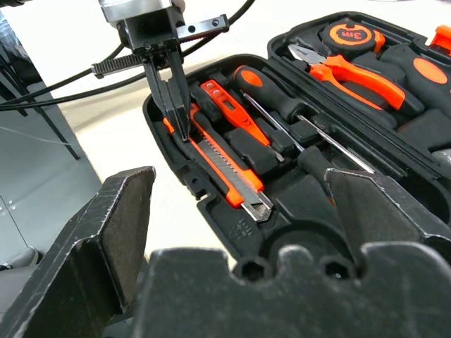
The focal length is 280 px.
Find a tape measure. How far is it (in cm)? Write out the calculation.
Pixel: (348, 38)
Endpoints: (324, 29), (378, 52)
Span in pixels = sqrt((378 - 324)**2 + (52 - 29)**2) = 59 px
Real span ~ 6.3 cm
Distance from the camera = focal length * real span / span in pixels = 280 * 6.3 / 59 = 29.9 cm
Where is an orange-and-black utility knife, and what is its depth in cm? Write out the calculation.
Pixel: (332, 70)
Endpoints: (289, 47), (420, 113)
Span in pixels = sqrt((420 - 289)**2 + (113 - 47)**2) = 147 px
Real span ~ 14.4 cm
Distance from the camera = focal length * real span / span in pixels = 280 * 14.4 / 147 = 27.4 cm
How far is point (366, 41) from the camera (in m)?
0.294
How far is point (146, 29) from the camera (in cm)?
21.1
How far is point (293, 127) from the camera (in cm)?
23.5
